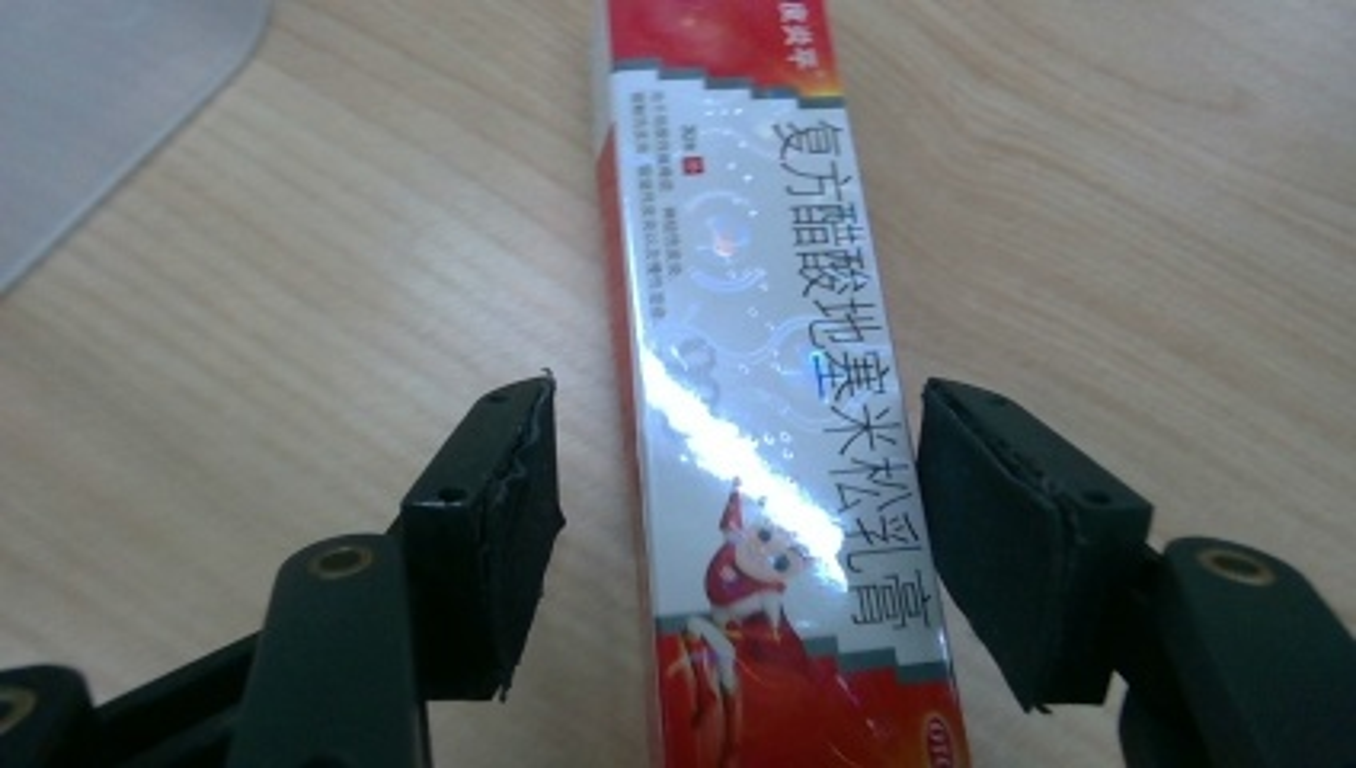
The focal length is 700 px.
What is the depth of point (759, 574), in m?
0.095
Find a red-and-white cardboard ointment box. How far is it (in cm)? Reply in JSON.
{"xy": [804, 664], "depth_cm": 7.8}
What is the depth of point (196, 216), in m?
0.129
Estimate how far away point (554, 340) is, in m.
0.127
